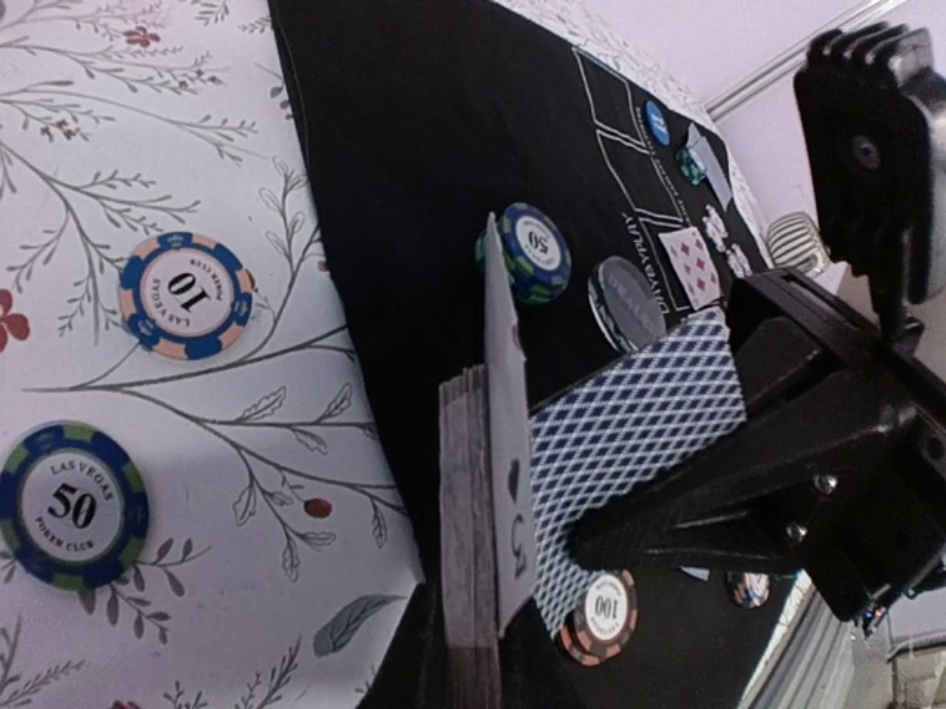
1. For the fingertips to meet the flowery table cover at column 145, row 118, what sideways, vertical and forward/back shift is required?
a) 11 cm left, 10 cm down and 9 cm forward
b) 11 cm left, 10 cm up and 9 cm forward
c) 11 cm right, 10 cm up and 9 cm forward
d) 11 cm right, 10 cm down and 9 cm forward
b) 11 cm left, 10 cm up and 9 cm forward
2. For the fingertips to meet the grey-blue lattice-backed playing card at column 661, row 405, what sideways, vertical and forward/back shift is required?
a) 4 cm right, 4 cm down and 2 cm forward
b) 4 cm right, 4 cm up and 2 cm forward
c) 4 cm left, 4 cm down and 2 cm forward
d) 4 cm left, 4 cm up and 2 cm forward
b) 4 cm right, 4 cm up and 2 cm forward
